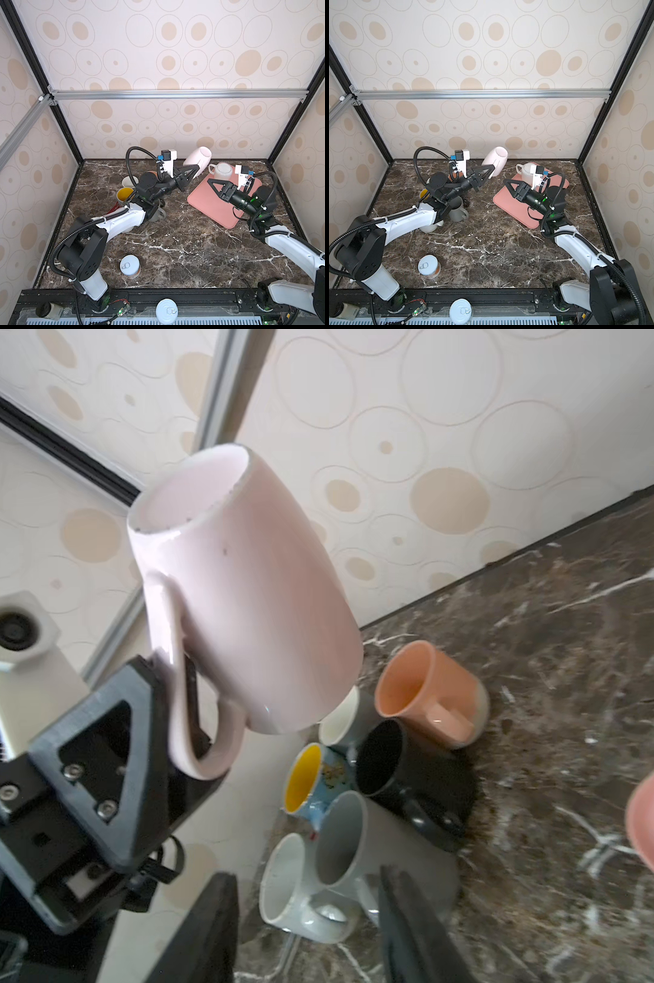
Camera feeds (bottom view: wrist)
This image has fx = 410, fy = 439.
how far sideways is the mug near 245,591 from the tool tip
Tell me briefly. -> From here, 0.021 meters left.
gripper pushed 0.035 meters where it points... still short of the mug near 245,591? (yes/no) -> yes
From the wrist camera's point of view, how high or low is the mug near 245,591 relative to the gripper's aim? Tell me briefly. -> 0.042 meters up.
